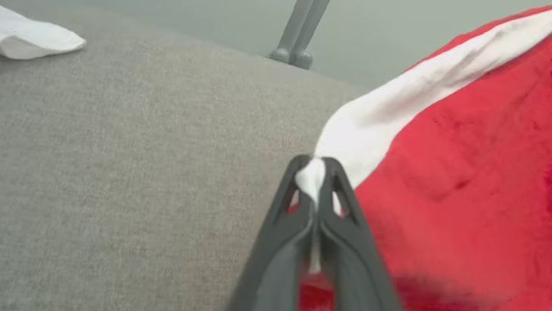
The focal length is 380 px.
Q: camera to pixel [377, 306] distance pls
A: Its depth is about 63 millimetres.
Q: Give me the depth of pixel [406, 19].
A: Depth: 746 millimetres.
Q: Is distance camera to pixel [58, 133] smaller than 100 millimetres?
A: no
